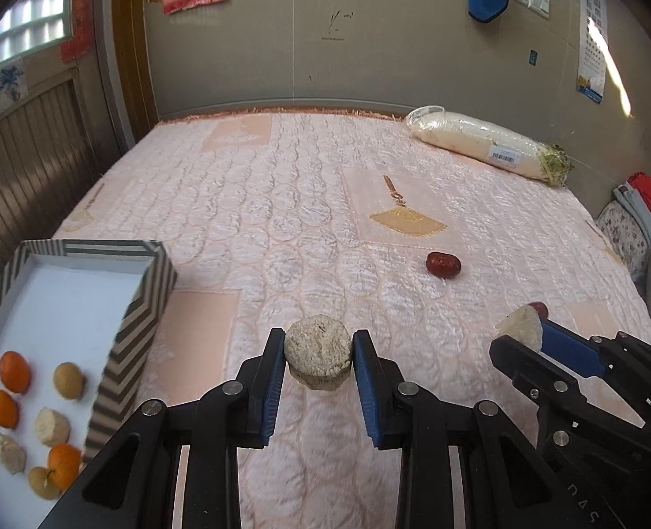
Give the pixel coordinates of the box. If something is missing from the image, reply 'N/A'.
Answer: x=136, y=339
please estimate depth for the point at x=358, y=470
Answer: About 10.9 cm
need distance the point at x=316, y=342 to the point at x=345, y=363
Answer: About 1.5 cm
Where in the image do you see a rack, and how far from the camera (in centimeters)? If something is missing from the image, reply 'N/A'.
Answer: N/A
